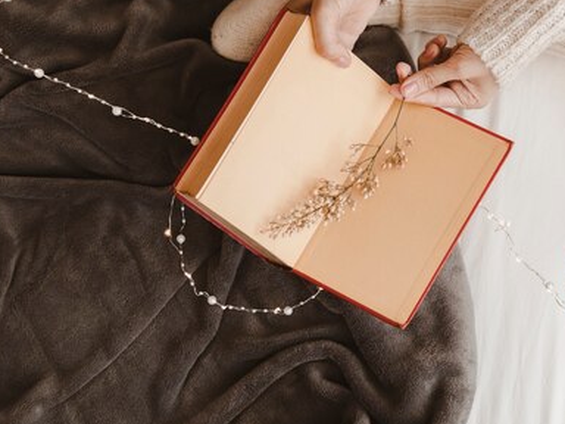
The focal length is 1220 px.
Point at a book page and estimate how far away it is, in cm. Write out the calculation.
Location: (295, 142)
Edges: (236, 227), (353, 59)
Size in pixels = √((353 - 236)² + (227 - 59)²) = 205 px
True size ≈ 14.9 cm
Distance = focal length · true size / size in pixels = 1220 · 14.9 / 205 = 88.7 cm
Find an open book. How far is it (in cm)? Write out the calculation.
Location: (317, 145)
Edges: (222, 109), (458, 236)
Size in pixels = √((458 - 222)² + (236 - 109)²) = 268 px
True size ≈ 20.0 cm
Distance = focal length · true size / size in pixels = 1220 · 20.0 / 268 = 91.0 cm
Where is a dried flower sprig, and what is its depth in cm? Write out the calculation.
Location: (347, 189)
Edges: (269, 236), (408, 137)
Size in pixels = √((408 - 269)² + (236 - 137)²) = 171 px
True size ≈ 12.7 cm
Distance = focal length · true size / size in pixels = 1220 · 12.7 / 171 = 90.6 cm
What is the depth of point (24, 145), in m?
1.04
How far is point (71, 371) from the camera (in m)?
0.99
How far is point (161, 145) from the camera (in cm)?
103.1
